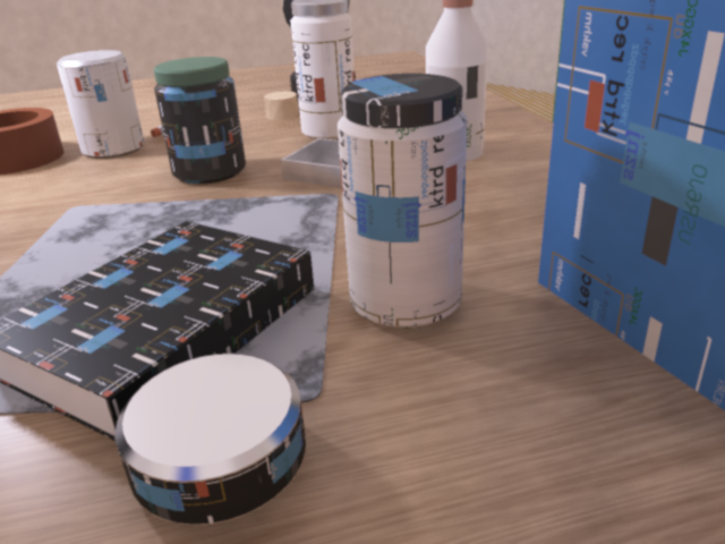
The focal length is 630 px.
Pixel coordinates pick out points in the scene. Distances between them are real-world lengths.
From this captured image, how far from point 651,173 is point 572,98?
0.227ft

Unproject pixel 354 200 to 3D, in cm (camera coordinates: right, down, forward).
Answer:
(-0.5, -4.2, 37.1)

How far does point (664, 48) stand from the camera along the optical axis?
0.304 metres

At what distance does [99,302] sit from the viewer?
1.278 ft

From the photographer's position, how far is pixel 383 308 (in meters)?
0.394

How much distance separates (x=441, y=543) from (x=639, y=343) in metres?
0.179

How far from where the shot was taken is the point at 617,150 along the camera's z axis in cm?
34.7

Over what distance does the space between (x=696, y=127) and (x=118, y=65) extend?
615 mm

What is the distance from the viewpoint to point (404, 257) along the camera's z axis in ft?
1.222

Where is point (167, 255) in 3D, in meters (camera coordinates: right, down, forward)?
(-0.136, -0.011, 0.440)

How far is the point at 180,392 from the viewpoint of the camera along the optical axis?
0.302 m

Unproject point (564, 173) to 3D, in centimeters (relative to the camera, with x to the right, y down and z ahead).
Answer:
(12.4, -6.0, 39.1)

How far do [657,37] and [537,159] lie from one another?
0.359 m

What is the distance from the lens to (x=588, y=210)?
1.246ft

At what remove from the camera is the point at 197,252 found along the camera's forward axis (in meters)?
0.442

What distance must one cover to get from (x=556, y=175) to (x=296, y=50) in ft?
1.379

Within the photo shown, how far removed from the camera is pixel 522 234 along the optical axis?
513 mm
